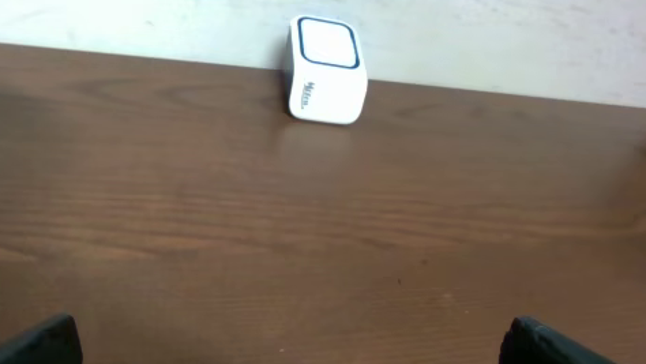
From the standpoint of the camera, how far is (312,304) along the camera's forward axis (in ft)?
1.001

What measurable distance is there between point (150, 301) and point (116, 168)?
0.144m

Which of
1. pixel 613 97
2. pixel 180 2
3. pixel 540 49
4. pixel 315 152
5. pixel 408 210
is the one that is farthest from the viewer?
pixel 613 97

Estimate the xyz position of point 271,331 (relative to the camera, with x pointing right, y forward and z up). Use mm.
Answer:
(-33, 278, -95)

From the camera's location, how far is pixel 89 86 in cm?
45.7

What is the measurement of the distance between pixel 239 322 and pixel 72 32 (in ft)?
1.411

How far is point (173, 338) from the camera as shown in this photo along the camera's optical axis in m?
0.255

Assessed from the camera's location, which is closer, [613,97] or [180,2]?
[180,2]

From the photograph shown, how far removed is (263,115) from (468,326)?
0.307 metres

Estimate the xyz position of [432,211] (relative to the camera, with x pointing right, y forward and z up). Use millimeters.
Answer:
(104, 435, -29)

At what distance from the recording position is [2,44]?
1.580ft

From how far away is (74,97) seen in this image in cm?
43.3

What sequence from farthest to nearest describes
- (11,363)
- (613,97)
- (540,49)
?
(613,97)
(540,49)
(11,363)

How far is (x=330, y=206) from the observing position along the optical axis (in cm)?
40.0

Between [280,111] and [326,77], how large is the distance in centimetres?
7.0

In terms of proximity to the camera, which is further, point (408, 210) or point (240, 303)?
point (408, 210)

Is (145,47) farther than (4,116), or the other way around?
(145,47)

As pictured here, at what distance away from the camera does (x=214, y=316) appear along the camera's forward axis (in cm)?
27.5

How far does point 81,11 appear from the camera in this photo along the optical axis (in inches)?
19.53

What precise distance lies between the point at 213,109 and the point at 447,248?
11.14 inches

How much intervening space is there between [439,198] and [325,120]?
0.520 ft

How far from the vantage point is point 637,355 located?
0.352 m

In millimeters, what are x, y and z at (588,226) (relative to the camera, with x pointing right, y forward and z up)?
(280, 490, -48)
